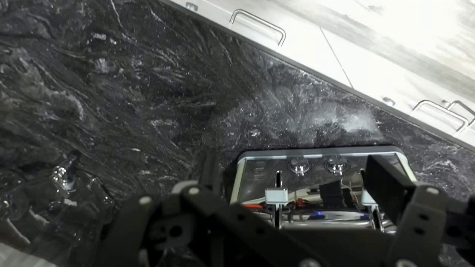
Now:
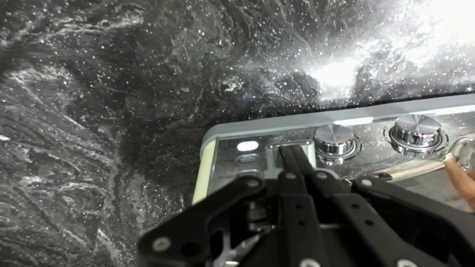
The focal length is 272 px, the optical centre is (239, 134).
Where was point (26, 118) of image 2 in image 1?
[151, 141]
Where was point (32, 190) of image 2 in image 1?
[143, 178]
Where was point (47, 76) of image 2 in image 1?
[167, 123]
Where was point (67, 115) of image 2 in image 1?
[172, 141]
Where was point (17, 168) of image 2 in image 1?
[139, 166]
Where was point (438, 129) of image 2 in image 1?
[346, 163]
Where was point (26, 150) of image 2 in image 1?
[146, 157]
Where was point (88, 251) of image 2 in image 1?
hidden
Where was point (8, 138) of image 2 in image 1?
[139, 150]
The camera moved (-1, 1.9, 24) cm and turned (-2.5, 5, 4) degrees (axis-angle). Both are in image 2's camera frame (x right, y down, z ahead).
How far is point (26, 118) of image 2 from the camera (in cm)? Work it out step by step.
Same point in image 1: (151, 141)
Lens distortion: small
Without the rotation = (151, 141) rotated by (2.5, -5, -4) degrees = (124, 136)
Shift in x = 124 − 26 = 98 px
Pixels from centre = 124 − 239 = -115 px
Depth = (focal length × move right − pixels from centre × move ahead) ÷ shift = (272 × (-1) − (-115) × 24) ÷ 98 = (-272 − (-2760)) ÷ 98 = 2488 ÷ 98 = 25.4 cm
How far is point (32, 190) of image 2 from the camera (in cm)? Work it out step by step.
Same point in image 1: (143, 178)
Lens distortion: small
Without the rotation = (143, 178) rotated by (2.5, -5, -4) degrees = (119, 175)
Shift in x = 119 − 32 = 87 px
Pixels from centre = 119 − 239 = -120 px
Depth = (focal length × move right − pixels from centre × move ahead) ÷ shift = (272 × (-1) − (-120) × 24) ÷ 87 = (-272 − (-2880)) ÷ 87 = 2608 ÷ 87 = 30.0 cm
